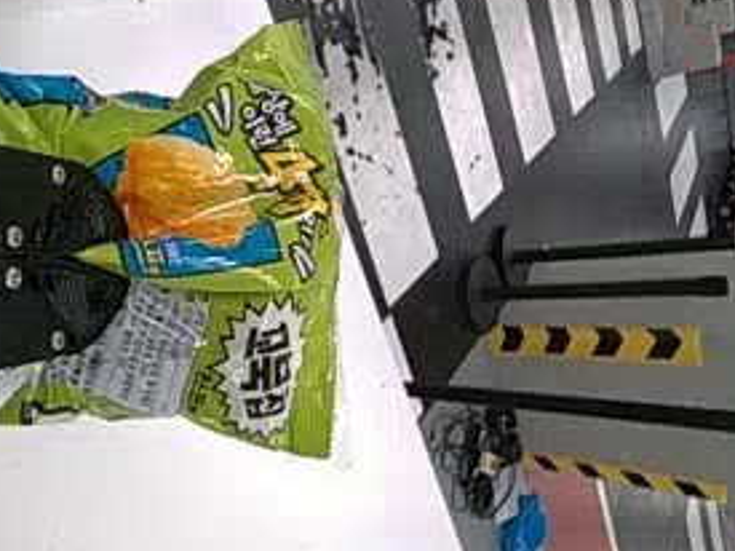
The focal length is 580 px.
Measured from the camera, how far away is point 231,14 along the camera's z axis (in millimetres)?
499

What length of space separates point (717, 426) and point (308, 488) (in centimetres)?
119.8

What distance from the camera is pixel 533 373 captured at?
258.9 centimetres

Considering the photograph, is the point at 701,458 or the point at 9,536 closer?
the point at 9,536

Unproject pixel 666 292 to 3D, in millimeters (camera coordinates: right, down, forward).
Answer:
(1032, 58, 2120)

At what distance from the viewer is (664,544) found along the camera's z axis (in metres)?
5.232

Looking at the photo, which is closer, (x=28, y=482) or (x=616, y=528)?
(x=28, y=482)

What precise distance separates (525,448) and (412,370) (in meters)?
0.939

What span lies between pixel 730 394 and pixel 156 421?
227.8 centimetres

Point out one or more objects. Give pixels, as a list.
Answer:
- green bag (292, 381)

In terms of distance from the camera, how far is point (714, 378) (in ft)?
7.171

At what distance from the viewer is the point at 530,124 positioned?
3.183 m

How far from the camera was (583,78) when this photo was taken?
402.4 cm

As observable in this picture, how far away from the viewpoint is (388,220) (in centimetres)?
204.9

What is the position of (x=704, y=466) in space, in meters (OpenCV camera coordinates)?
(1.263, 0.722, 2.336)

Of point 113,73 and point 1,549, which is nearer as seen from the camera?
point 1,549

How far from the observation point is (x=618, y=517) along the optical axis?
4.162 metres

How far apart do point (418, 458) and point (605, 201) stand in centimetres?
400.1
